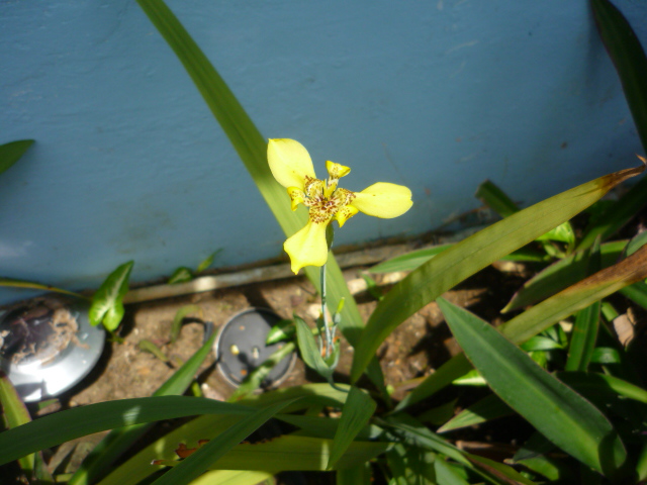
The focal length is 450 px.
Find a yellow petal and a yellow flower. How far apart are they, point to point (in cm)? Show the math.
Yellow petal: pixel (383, 200), depth ≈ 24.0 cm
Yellow flower: pixel (326, 199), depth ≈ 25.3 cm
Offset across the image ≈ 3.1 cm
Depth offset = 25.3 − 24.0 = 1.3 cm
Total distance = √(offset across the image² + depth offset²) = √(3.1² + 1.3²) = 3.4 cm
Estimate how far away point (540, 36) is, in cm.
38.0
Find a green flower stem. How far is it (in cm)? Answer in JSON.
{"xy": [326, 315], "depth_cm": 31.1}
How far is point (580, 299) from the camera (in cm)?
29.1
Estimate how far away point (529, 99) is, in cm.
44.0
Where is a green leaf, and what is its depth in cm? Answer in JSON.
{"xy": [474, 261], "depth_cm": 27.4}
